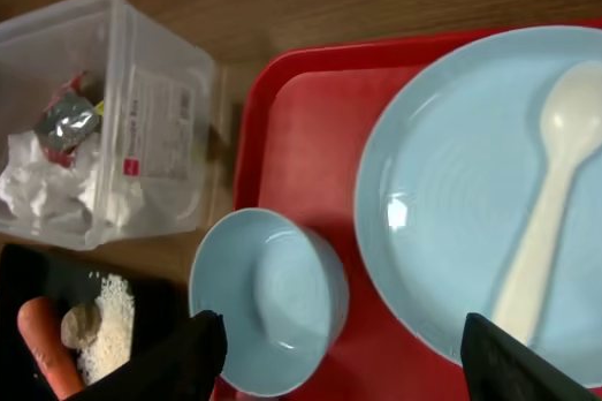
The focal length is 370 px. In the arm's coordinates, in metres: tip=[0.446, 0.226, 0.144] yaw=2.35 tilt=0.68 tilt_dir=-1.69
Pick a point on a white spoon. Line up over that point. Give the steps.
White spoon: at (550, 199)
Where the gripper would land: (450, 270)
Gap right in the image: about 0.054 m
Gap up in the image: about 0.041 m
Image right, in the arm's axes = (cos(yaw), sin(yaw)) = (cos(2.35), sin(2.35)) = (-0.703, 0.711)
Image up, in the arm's axes = (-sin(yaw), cos(yaw)) = (-0.711, -0.703)
Move = gap right * image right + gap up * image up = 0.054 * (-0.703, 0.711) + 0.041 * (-0.711, -0.703) = (-0.067, 0.010) m
Goal = tip + move = (0.446, 0.226) + (-0.067, 0.010) = (0.379, 0.236) m
Distance to move = sqrt((-0.067)^2 + 0.010^2) = 0.068 m
Lined up already (within 0.02 m)? 0.068 >= 0.02, so no
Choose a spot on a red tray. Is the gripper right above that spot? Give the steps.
Red tray: at (310, 137)
Where the gripper would land: (450, 270)
Gap right in the image: about -0.103 m
Gap up in the image: about 0.092 m
Image right, in the arm's axes = (cos(yaw), sin(yaw)) = (cos(2.35), sin(2.35)) = (-0.703, 0.711)
Image up, in the arm's axes = (-sin(yaw), cos(yaw)) = (-0.711, -0.703)
Move = gap right * image right + gap up * image up = -0.103 * (-0.703, 0.711) + 0.092 * (-0.711, -0.703) = (0.007, -0.138) m
Goal = tip + move = (0.446, 0.226) + (0.007, -0.138) = (0.453, 0.088) m
Distance to move = sqrt(0.007^2 + (-0.138)^2) = 0.138 m
Lined up (within 0.02 m)? 0.138 >= 0.02, so no
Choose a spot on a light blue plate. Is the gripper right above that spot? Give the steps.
Light blue plate: at (435, 194)
Where the gripper would land: (450, 270)
Gap right in the image: about -0.008 m
Gap up in the image: about 0.046 m
Image right, in the arm's axes = (cos(yaw), sin(yaw)) = (cos(2.35), sin(2.35)) = (-0.703, 0.711)
Image up, in the arm's axes = (-sin(yaw), cos(yaw)) = (-0.711, -0.703)
Move = gap right * image right + gap up * image up = -0.008 * (-0.703, 0.711) + 0.046 * (-0.711, -0.703) = (-0.027, -0.038) m
Goal = tip + move = (0.446, 0.226) + (-0.027, -0.038) = (0.419, 0.188) m
Distance to move = sqrt((-0.027)^2 + (-0.038)^2) = 0.047 m
Lined up (within 0.02 m)? 0.047 >= 0.02, so no
